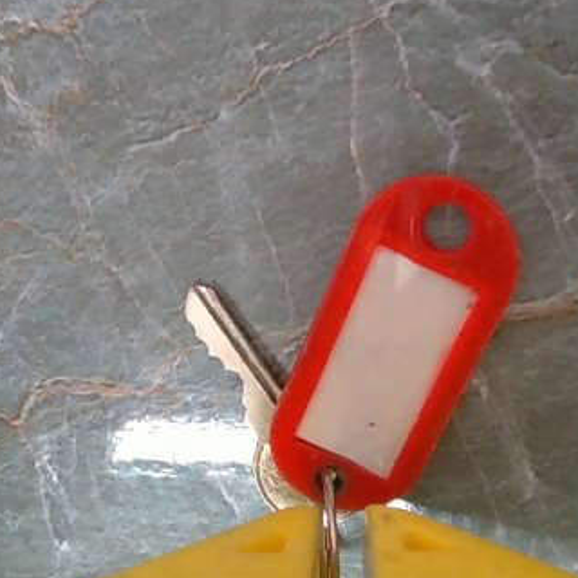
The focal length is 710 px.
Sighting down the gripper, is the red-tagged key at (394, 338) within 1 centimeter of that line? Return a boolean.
False
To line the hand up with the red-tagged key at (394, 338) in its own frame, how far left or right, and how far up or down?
0.6 centimeters to the right, 2.4 centimeters up.
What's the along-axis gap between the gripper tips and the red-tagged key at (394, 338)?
1.0 centimeters.
